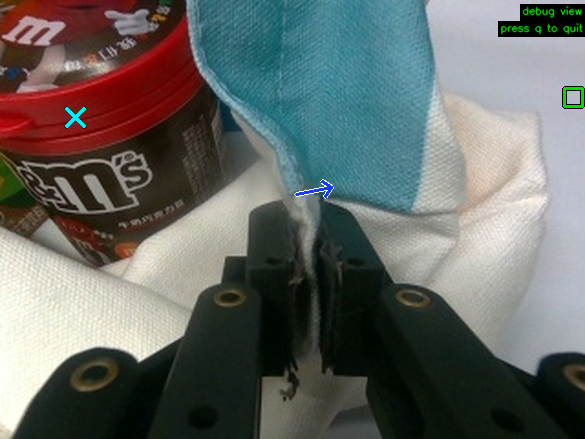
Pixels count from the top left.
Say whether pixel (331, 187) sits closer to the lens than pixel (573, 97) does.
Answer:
yes
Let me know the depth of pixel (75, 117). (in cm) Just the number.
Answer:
8.1
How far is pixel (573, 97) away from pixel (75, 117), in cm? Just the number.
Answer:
21.2
